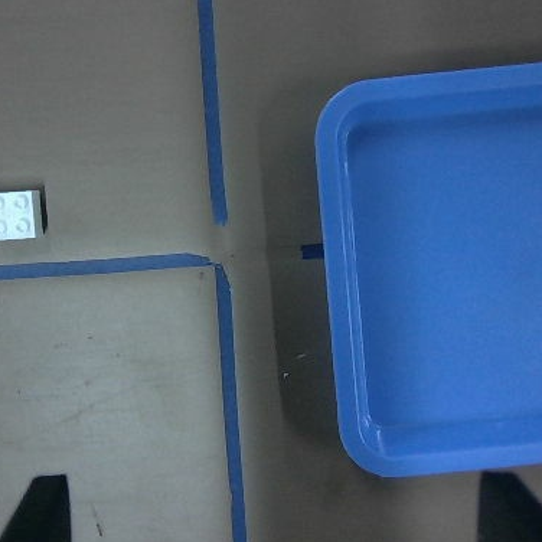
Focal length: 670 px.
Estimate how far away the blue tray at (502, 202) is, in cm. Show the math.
Actual size ≈ 26.6 cm
Edge pixels: (496, 68), (530, 461)
Size in the image = √((530 - 496)² + (461 - 68)²) = 394 px
Depth = focal length × actual size / size in the image = 670 × 26.6 / 394 = 45.2 cm
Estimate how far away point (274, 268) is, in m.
0.476
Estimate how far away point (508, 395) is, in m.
0.481
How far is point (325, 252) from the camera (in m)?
0.443
